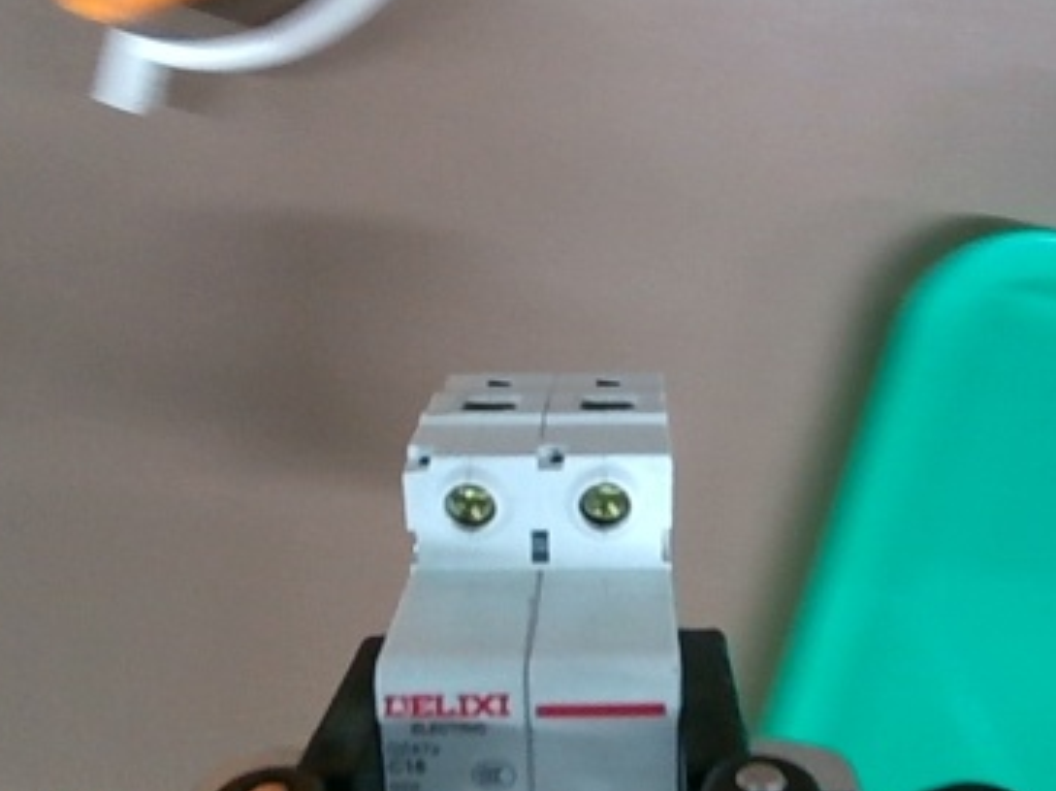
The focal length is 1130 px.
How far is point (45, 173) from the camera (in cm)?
32.4
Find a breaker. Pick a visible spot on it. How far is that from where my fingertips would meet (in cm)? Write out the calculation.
Where the fingertips would meet: pixel (540, 690), depth ~ 16.4 cm
Breaker: pixel (528, 676), depth ~ 13.2 cm
Ahead = object depth - fingertip depth = 13.2 - 16.4 = -3.2 cm
Right of the fingertips ~ 0.1 cm
Down from the fingertips ~ -1.3 cm
Straight-line distance = sqrt(ahead**2 + right**2 + down**2) = sqrt((-3.2)**2 + 0.1**2 + (-1.3)**2) = 3.5 cm
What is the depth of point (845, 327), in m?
0.35
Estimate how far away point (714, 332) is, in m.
0.35
